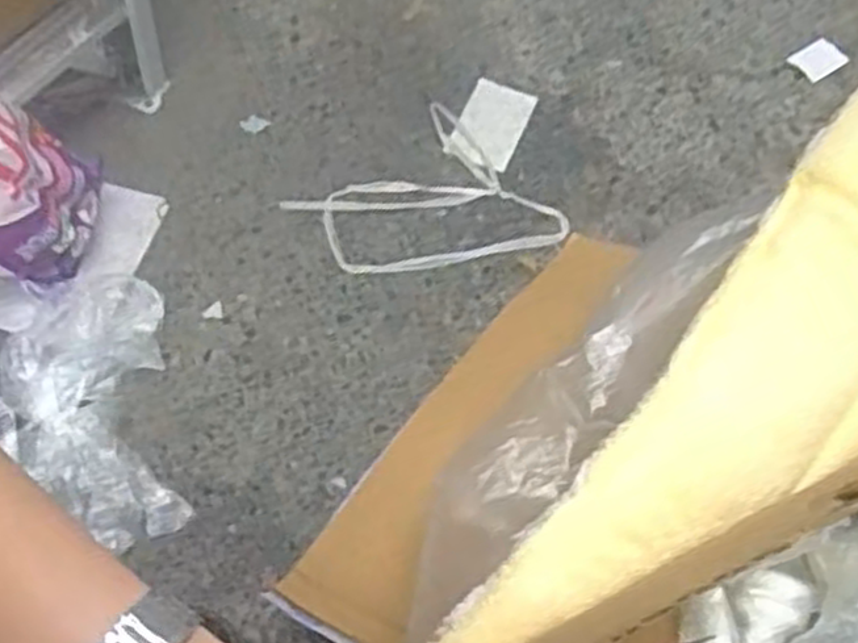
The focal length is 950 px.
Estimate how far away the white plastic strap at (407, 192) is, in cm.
106.2
